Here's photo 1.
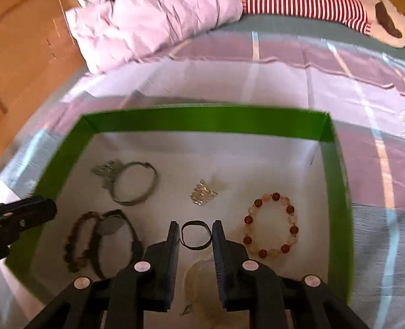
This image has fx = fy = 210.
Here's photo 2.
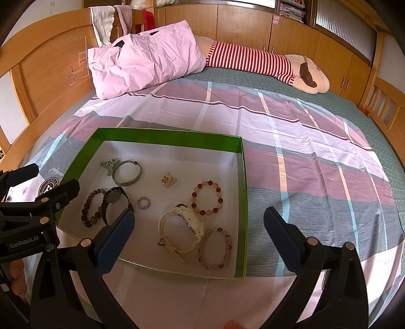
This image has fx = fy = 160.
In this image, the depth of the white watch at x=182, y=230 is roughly 0.213 m.
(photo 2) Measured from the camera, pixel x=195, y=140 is 0.259 m away.
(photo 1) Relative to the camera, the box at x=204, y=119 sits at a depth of 0.190 m.
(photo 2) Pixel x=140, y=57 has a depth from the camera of 0.470 m.
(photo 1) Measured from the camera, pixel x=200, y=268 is 0.147 m away.
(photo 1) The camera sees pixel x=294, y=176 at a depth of 0.197 m.
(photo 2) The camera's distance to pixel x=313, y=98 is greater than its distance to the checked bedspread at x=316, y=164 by 0.317 m.
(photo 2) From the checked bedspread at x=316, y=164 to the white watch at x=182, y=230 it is 0.330 m.
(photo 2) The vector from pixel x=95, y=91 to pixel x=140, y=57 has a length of 0.288 m.
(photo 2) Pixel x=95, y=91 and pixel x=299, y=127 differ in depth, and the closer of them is pixel x=299, y=127.
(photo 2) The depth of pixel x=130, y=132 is 0.259 m.
